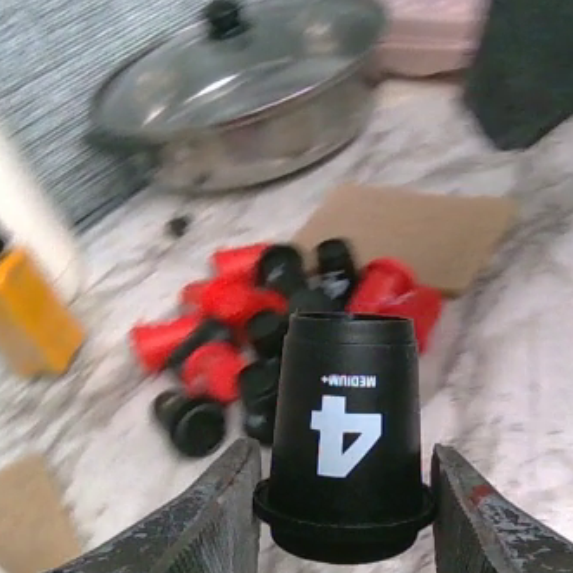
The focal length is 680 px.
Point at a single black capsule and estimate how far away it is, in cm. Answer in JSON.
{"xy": [343, 418], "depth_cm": 11.7}
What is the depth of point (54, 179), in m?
0.64
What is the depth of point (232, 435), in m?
0.39
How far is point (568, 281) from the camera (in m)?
0.41
